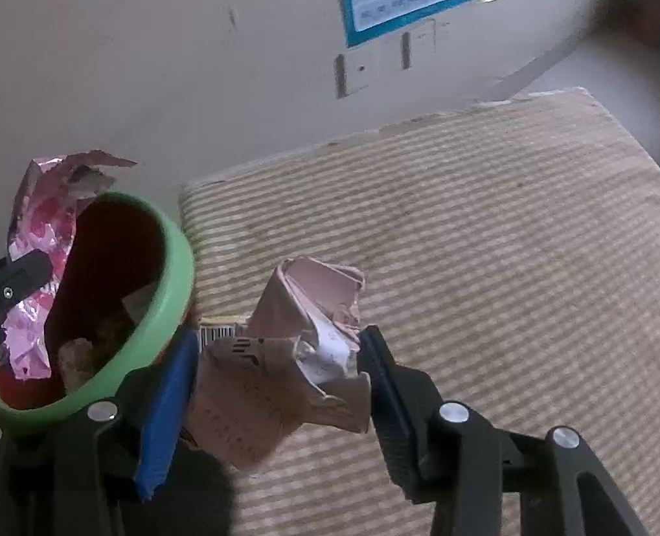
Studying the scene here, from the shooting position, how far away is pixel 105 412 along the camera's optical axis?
7.2cm

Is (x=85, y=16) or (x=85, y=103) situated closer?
(x=85, y=16)

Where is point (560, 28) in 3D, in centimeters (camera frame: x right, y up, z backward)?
(92.2, 87.0, -112.8)

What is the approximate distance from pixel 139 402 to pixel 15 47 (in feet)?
1.504

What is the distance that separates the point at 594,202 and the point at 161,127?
549 mm

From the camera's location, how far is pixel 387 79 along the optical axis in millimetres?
739

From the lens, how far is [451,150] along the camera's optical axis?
0.381 metres

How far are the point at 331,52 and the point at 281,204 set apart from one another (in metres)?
0.396

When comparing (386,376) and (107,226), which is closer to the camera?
(386,376)

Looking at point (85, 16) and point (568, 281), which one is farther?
point (85, 16)

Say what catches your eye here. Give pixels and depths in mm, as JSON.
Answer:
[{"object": "beige striped cloth", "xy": [502, 256], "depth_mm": 312}, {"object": "wrapper", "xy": [43, 223], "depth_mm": 163}, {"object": "crumpled pink carton", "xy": [295, 359], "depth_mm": 105}]

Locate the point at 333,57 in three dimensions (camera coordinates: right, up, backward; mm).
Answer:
(15, 358, -617)

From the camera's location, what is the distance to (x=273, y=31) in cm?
50.9

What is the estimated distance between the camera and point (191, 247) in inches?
13.37

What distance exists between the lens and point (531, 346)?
10.63 inches

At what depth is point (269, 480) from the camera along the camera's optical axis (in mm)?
233

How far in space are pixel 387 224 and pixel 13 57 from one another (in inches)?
17.62

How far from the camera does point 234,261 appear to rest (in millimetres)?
330
